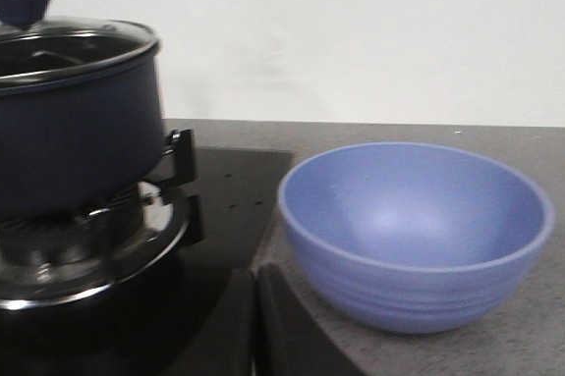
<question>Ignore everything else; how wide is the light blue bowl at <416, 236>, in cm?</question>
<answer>about 12.7 cm</answer>
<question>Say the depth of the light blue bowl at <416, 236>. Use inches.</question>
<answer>about 13.5 in</answer>
